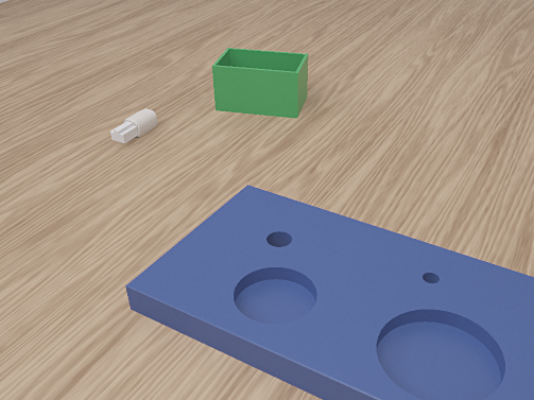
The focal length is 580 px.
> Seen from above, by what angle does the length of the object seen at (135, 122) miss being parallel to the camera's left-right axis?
60°
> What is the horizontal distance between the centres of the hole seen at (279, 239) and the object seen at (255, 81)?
0.20 m
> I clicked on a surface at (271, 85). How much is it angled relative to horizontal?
90°
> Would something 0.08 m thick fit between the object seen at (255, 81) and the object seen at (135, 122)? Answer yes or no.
No
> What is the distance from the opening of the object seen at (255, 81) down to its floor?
0.03 m
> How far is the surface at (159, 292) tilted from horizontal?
0°
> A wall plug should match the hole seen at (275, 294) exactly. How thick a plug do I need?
0.04 m
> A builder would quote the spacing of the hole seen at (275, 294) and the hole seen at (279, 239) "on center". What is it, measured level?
0.04 m
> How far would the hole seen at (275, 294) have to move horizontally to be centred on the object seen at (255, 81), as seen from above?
0.24 m
